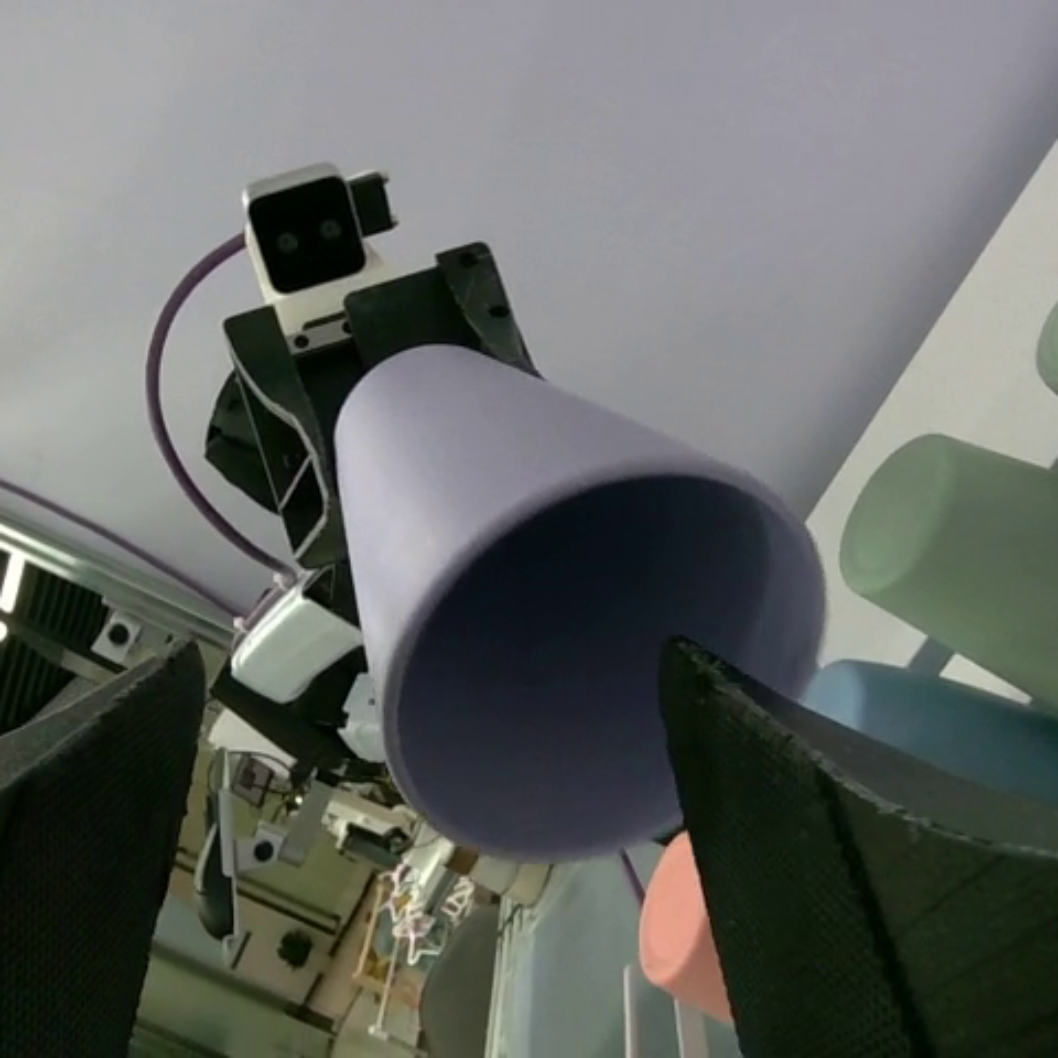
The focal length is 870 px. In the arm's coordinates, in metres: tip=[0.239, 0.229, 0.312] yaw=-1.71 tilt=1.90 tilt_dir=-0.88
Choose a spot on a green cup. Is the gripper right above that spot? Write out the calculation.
Green cup: pixel (1015, 560)
Where the gripper would land: (430, 651)
Error right in the picture ≈ 0.081 m
Error up in the picture ≈ 0.110 m
Picture right, in the arm's axes = (cos(yaw), sin(yaw)) = (cos(-1.71), sin(-1.71)) = (-0.139, -0.990)
Picture up, in the arm's axes = (-sin(yaw), cos(yaw)) = (0.990, -0.139)
Move = error right * picture right + error up * picture up = 0.081 * (-0.139, -0.990) + 0.110 * (0.990, -0.139) = (0.098, -0.095) m
Target = tip + move = (0.239, 0.229) + (0.098, -0.095) = (0.337, 0.134) m
Distance to move = sqrt(0.098^2 + (-0.095)^2) = 0.136 m
Lined up (within 0.02 m)? 0.136 >= 0.02, so no
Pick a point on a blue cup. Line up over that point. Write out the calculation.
Blue cup: pixel (970, 732)
Where the gripper would land: (430, 651)
Error right in the picture ≈ 0.029 m
Error up in the picture ≈ 0.147 m, ignoring height (the point only appears below the landing spot because of the viewpoint)
Picture right, in the arm's axes = (cos(yaw), sin(yaw)) = (cos(-1.71), sin(-1.71)) = (-0.139, -0.990)
Picture up, in the arm's axes = (-sin(yaw), cos(yaw)) = (0.990, -0.139)
Move = error right * picture right + error up * picture up = 0.029 * (-0.139, -0.990) + 0.147 * (0.990, -0.139) = (0.141, -0.049) m
Target = tip + move = (0.239, 0.229) + (0.141, -0.049) = (0.380, 0.180) m
Distance to move = sqrt(0.141^2 + (-0.049)^2) = 0.149 m
Lined up already (within 0.02 m)? 0.149 >= 0.02, so no
